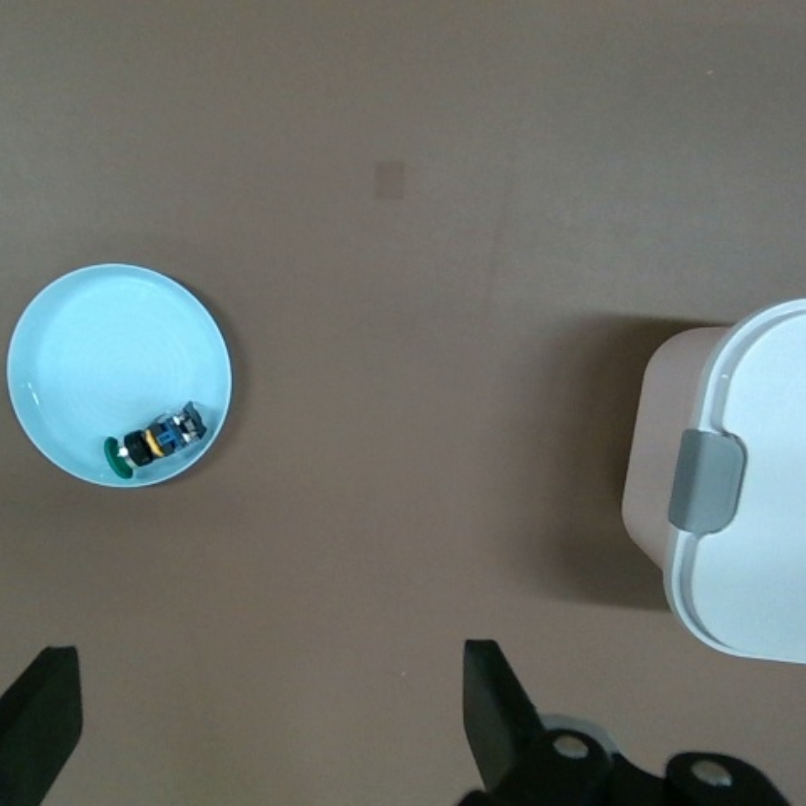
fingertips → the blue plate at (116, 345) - 42.9 centimetres
